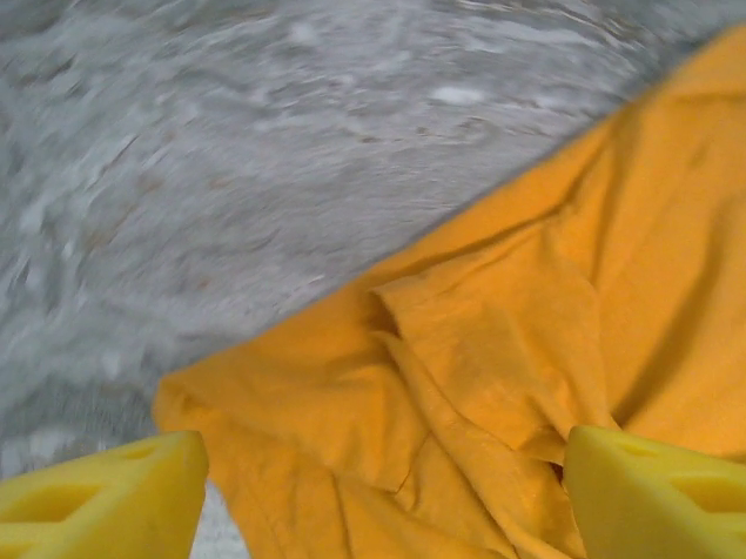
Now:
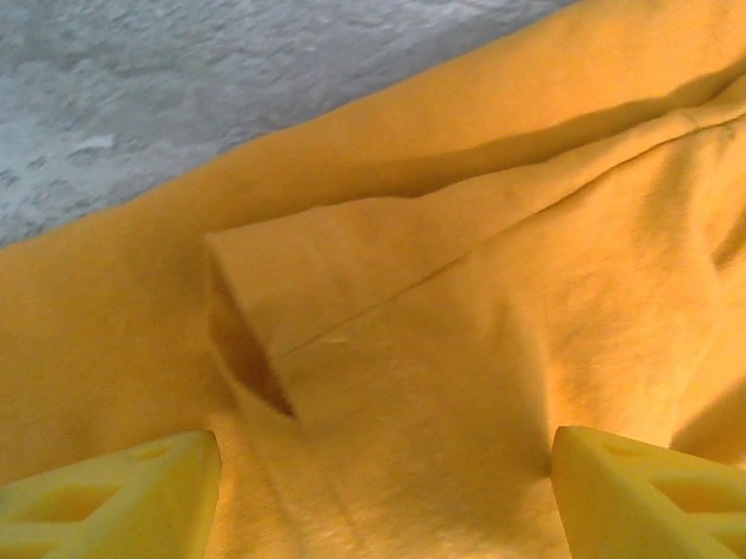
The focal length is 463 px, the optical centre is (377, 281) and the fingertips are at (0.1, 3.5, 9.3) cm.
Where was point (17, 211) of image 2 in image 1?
[289, 308]
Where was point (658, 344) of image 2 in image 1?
[565, 309]
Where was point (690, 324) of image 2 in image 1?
[583, 301]
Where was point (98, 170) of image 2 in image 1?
[319, 287]
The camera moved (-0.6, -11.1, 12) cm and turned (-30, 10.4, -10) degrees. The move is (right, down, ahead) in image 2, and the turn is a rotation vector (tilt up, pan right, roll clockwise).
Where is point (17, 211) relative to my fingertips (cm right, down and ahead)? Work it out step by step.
Same point in image 1: (289, 308)
Lens distortion: small
Corrected for the turn = (289, 308) rotated by (30, -10.4, 10) degrees = (198, 14)
Shift in y = 14 - 211 = -197 px
Pixels from centre = 14 - 281 = -267 px
Depth = (focal length × move down - pixels from centre × move ahead) / shift = (463 × (-11.1) - (-267) × 12) / (-197) = (-5139.3 - (-3204)) / (-197) = -1935.3 / (-197) = 9.8 cm
Right of the camera = (x - centre x) × depth / focal length = (17 - 377) × 9.8 / 463 = -7.6 cm
Down from the camera = (y - centre y) × depth / focal length = (211 - 281) × 9.8 / 463 = -1.5 cm
Offset = (right, down, depth) - fingertips = (-7.6, -1.5, 9.8) - (0.1, 3.5, 9.3) = (-7.7, -5.0, 0.5) cm
If I closed now, would that point be between the fingertips? no
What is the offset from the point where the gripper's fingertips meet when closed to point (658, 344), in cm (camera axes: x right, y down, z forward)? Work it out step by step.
Same point in image 1: (565, 309)
Lens distortion: small
Corrected for the turn = (565, 309) rotated by (30, -10.4, 10) degrees = (498, 85)
Shift in y = 85 - 344 = -259 px
Pixels from centre = 85 - 281 = -196 px
Depth = (focal length × move down - pixels from centre × move ahead) / shift = (463 × (-11.1) - (-196) × 12) / (-259) = (-5139.3 - (-2352)) / (-259) = -2787.3 / (-259) = 10.8 cm
Right of the camera = (x - centre x) × depth / focal length = (658 - 377) × 10.8 / 463 = 6.6 cm
Down from the camera = (y - centre y) × depth / focal length = (344 - 281) × 10.8 / 463 = 1.5 cm
Offset = (right, down, depth) - fingertips = (6.6, 1.5, 10.8) - (0.1, 3.5, 9.3) = (6.5, -2.0, 1.5) cm
If I closed now, would that point be between the fingertips? no
